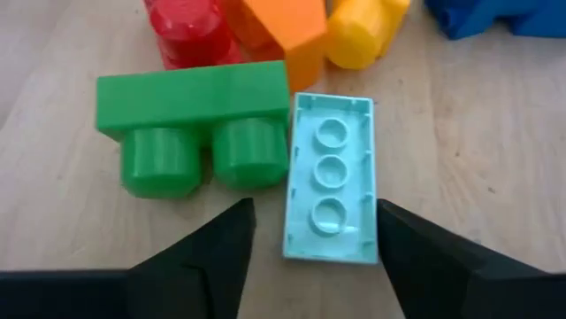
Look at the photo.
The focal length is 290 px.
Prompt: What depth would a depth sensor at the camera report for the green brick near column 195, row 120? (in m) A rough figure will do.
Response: 0.09 m

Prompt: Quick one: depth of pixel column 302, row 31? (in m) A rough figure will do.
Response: 0.10 m

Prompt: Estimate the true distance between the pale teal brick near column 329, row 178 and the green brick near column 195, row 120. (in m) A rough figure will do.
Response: 0.05 m

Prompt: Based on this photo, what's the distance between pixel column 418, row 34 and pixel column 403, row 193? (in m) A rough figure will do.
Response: 0.08 m

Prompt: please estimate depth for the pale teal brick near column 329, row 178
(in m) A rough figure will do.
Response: 0.10 m

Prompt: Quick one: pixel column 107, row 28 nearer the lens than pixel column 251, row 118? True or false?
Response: False

